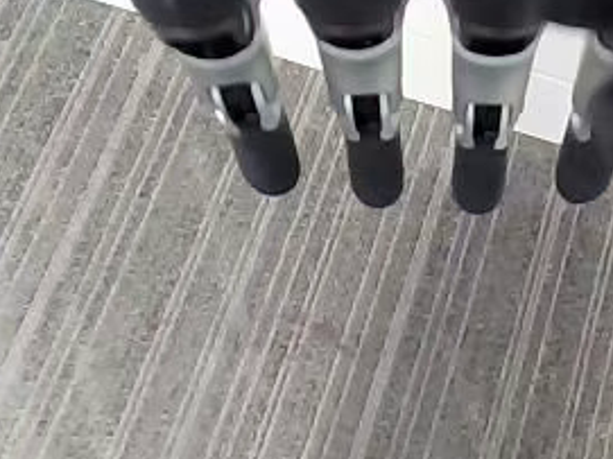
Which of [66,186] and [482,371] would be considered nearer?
[482,371]

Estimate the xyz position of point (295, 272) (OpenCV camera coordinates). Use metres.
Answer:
(-0.008, 0.039, 0.679)

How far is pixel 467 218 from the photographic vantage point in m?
0.675

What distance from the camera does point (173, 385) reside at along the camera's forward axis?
0.659 m

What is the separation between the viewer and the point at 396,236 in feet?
2.227

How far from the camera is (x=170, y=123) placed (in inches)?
29.20

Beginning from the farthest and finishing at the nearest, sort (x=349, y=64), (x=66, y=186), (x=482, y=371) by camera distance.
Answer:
(x=66, y=186), (x=482, y=371), (x=349, y=64)

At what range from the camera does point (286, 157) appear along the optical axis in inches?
7.32

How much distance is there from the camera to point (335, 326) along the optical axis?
65.8 centimetres

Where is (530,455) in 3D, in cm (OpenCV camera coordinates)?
(20.2, 20.5, 59.4)

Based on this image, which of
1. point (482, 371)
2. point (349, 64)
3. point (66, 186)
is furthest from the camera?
point (66, 186)

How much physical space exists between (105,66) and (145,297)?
0.799 ft

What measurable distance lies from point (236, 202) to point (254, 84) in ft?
1.812

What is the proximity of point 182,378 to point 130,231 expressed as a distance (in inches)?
5.91

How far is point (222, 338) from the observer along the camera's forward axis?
2.190ft

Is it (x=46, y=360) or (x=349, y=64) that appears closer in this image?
(x=349, y=64)

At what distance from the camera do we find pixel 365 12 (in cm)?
10.2

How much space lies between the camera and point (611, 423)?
592mm

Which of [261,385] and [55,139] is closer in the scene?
[261,385]

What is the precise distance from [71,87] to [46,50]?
0.048m

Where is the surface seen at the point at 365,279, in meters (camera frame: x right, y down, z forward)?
(0.057, 0.045, 0.669)

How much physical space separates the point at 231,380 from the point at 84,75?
0.343 meters

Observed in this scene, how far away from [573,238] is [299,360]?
293mm
